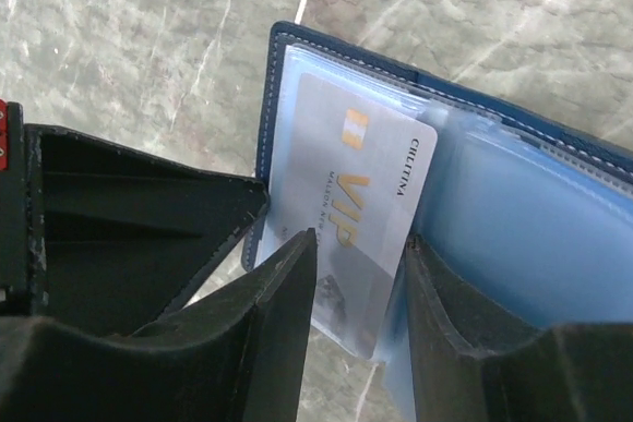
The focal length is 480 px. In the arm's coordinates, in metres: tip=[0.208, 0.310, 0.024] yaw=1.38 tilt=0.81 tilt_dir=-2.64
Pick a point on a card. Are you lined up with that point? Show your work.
Card: at (358, 196)
Going straight down, the gripper lands at: (363, 239)
Offset right in the picture ≈ -0.002 m
Offset up in the picture ≈ 0.015 m
Picture right, in the arm's axes = (cos(yaw), sin(yaw)) = (cos(1.38), sin(1.38)) = (0.190, 0.982)
Picture up, in the arm's axes = (-sin(yaw), cos(yaw)) = (-0.982, 0.190)
Move = offset right · picture right + offset up · picture up = -0.002 · (0.190, 0.982) + 0.015 · (-0.982, 0.190) = (-0.015, 0.001) m
Target = tip + move = (0.208, 0.310) + (-0.015, 0.001) = (0.193, 0.311) m
Length of the move = √((-0.015)² + 0.001²) = 0.015 m
Lined up (within 0.02 m)? 0.015 < 0.02, so yes
